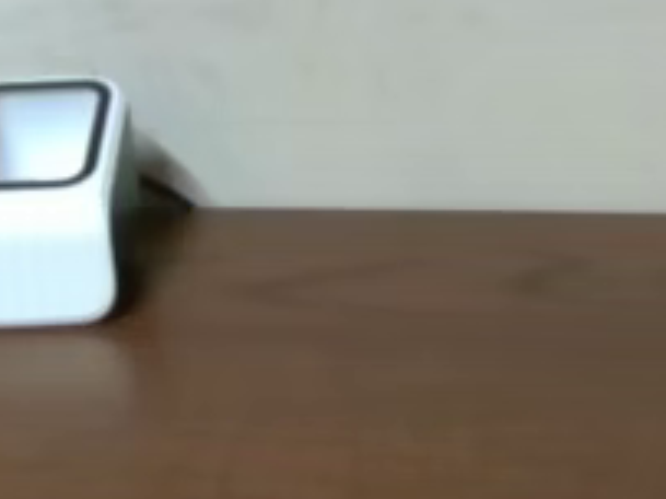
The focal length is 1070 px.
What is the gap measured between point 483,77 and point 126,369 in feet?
0.80

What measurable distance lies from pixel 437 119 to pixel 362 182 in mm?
56

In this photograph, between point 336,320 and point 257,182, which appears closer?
point 336,320

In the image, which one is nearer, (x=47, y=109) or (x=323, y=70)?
(x=47, y=109)

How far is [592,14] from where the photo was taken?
547mm

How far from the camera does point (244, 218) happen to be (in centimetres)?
61.1

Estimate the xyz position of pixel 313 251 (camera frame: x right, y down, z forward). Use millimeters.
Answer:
(-9, 2, 567)

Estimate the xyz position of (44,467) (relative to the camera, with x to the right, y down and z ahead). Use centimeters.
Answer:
(-11.0, 8.4, 40.8)

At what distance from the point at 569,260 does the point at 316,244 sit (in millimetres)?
133

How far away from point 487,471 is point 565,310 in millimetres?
131

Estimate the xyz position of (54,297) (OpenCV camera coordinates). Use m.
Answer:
(-0.128, 0.023, 0.500)

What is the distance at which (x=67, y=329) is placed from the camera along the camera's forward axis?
506 mm

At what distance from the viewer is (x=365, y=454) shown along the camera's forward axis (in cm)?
40.2

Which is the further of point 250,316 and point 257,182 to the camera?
point 257,182

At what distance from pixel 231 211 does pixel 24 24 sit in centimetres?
14.7

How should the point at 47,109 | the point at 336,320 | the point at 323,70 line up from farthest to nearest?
the point at 323,70 > the point at 47,109 > the point at 336,320

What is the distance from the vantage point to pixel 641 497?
36.9 cm

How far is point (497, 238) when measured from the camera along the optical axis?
1.876 ft

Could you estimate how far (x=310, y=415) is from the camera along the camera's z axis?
1.404 feet

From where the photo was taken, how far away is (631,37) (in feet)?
1.80

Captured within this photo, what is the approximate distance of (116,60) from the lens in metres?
0.59

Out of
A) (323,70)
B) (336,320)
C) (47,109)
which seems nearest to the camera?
(336,320)

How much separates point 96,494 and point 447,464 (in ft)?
0.43
